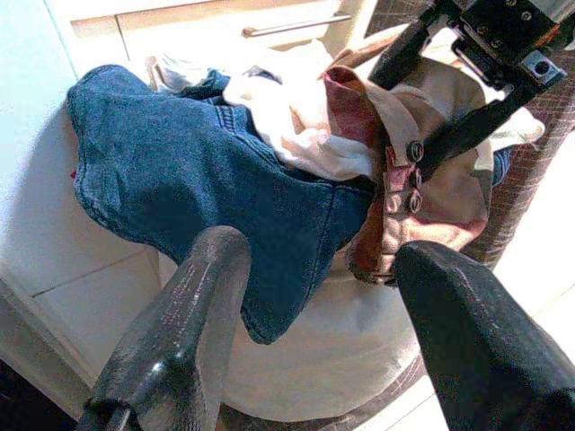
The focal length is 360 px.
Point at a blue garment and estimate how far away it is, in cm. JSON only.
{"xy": [172, 166], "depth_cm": 23.0}
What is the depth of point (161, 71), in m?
0.35
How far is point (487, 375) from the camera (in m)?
0.06
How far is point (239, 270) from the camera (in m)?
0.09
